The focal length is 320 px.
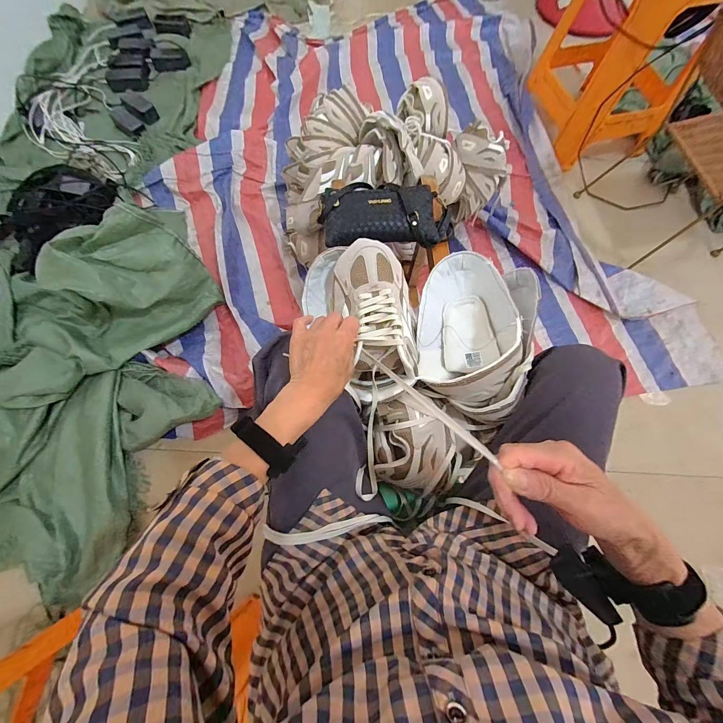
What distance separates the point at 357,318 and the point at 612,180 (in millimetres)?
1157

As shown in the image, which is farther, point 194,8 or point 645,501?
point 194,8

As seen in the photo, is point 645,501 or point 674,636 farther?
point 645,501

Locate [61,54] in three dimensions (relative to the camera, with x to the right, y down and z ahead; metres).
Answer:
(-1.083, -1.108, 1.155)

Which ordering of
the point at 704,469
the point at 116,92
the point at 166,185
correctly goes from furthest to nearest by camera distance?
the point at 116,92 > the point at 166,185 > the point at 704,469

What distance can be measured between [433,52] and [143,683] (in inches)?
72.75

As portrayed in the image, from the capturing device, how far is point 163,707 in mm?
174

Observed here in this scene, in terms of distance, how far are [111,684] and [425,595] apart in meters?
0.215

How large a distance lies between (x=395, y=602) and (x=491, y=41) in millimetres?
1892

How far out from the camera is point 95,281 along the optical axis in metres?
0.674

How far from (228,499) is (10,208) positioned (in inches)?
51.02

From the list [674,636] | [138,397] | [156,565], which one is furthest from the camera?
[138,397]

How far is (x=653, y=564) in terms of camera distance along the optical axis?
25.4 cm

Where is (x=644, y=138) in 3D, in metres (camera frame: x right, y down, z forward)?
(0.923, -0.728, 1.044)

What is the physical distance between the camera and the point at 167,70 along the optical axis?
1181 mm

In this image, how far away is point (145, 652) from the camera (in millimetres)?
195

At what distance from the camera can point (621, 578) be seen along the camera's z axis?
28.3 cm

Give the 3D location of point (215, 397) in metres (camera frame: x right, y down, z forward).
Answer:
(-0.337, 0.082, 0.738)

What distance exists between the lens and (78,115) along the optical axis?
1104mm

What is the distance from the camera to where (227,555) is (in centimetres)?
25.5

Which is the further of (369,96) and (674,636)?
(369,96)

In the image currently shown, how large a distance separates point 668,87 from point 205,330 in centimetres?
159.4

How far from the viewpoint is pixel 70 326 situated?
0.753m
